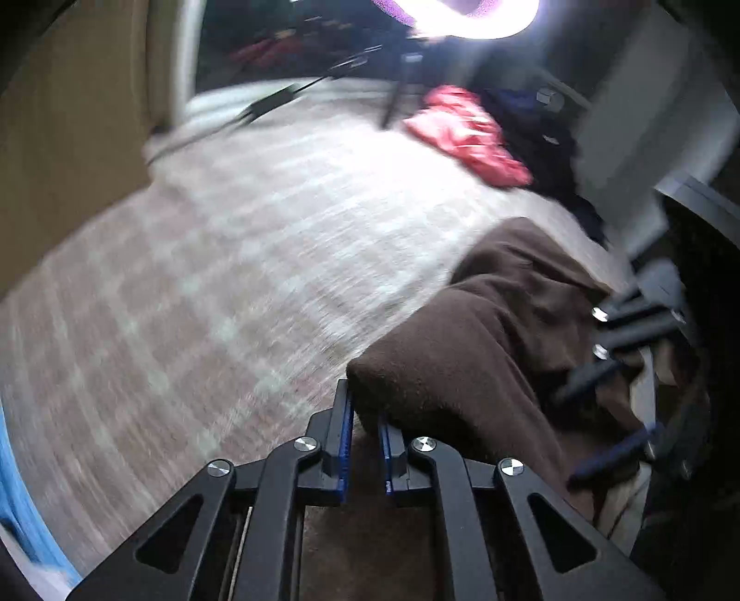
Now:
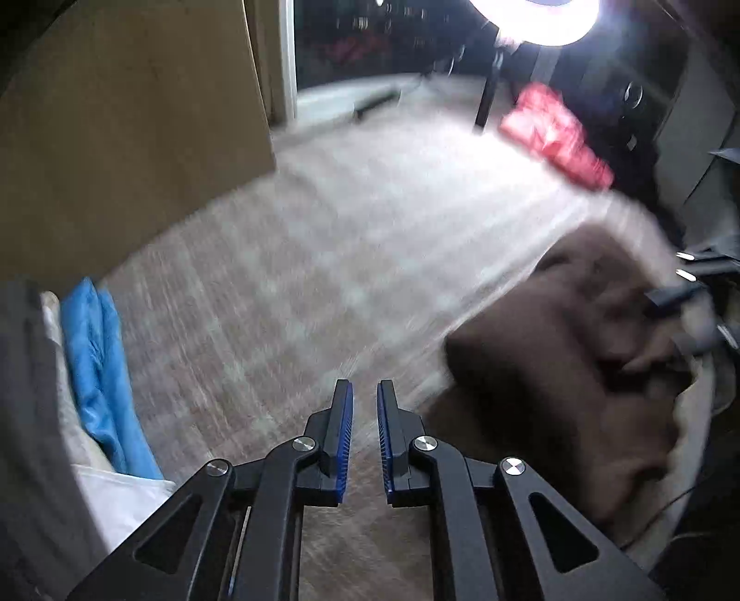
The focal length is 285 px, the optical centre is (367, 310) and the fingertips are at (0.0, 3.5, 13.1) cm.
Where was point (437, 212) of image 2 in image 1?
[328, 220]
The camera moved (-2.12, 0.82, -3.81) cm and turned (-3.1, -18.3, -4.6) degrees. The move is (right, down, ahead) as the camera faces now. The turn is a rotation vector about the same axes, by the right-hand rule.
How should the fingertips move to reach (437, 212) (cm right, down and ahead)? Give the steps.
In image 1: (328, 220)
Lens distortion: too large to triangulate
Estimated depth ≈ 25.2 cm
Right of the camera ≈ 6.6 cm
Down from the camera ≈ -9.3 cm
Offset = (right, down, depth) - fingertips = (6.6, -9.3, 25.2) - (0.0, 3.5, 13.1) = (6.6, -12.8, 12.1) cm
Is that point where the fingertips would close? no
